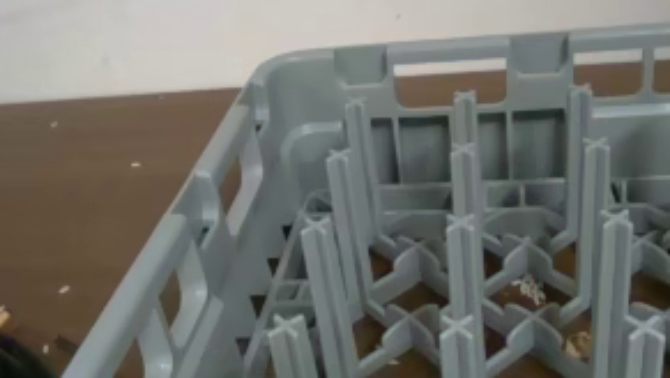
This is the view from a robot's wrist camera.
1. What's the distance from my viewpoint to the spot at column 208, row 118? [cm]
Approximately 61.7 cm.
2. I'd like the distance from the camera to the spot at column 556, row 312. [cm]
Looks like 33.3 cm.
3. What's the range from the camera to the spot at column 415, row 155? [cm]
I'd estimate 43.5 cm.
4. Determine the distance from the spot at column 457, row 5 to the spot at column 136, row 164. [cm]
Around 28.2 cm, point to point.
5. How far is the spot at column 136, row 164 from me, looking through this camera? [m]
That's 0.563 m.
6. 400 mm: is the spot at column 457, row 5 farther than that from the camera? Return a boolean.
True
